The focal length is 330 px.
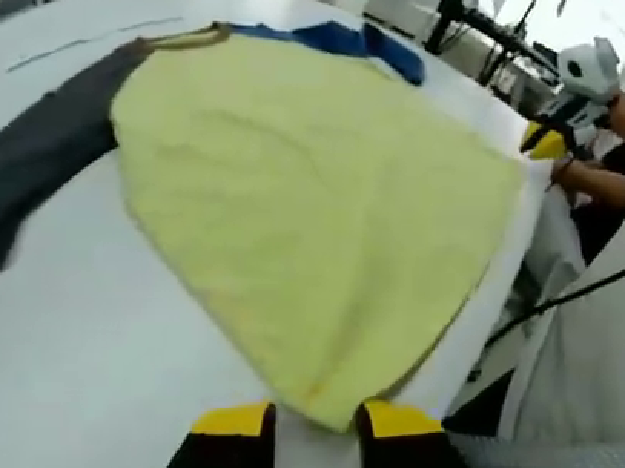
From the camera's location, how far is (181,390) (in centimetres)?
12.0

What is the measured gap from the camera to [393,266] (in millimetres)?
189

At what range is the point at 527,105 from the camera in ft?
5.59

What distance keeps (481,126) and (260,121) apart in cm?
31.6

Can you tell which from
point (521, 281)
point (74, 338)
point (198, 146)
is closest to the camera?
point (74, 338)

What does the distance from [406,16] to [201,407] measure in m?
5.12

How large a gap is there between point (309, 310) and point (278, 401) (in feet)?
0.15

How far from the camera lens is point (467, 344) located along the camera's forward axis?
17.0 centimetres

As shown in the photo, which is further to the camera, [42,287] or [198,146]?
[198,146]

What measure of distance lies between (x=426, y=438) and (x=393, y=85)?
15.35 inches

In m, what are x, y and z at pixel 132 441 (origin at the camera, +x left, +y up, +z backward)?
(0.075, -0.083, -0.099)

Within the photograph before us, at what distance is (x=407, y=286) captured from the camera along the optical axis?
0.600 feet

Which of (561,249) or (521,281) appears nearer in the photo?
(561,249)

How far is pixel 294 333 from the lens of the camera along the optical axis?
0.483 ft

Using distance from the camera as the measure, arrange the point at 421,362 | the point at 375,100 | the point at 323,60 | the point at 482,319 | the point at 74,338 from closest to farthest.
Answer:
the point at 74,338
the point at 421,362
the point at 482,319
the point at 375,100
the point at 323,60

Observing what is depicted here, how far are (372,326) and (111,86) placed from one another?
30.3cm

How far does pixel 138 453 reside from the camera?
0.318 feet

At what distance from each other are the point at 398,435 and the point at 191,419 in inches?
3.35

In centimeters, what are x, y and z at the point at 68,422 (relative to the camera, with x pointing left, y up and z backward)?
(10.8, -7.8, -9.4)

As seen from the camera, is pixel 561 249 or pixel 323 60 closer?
pixel 323 60

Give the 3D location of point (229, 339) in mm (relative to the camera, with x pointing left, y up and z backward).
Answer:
(38, -47, -139)

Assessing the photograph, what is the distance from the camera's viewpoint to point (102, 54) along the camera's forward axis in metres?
0.30

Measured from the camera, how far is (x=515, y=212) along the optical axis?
10.91 inches
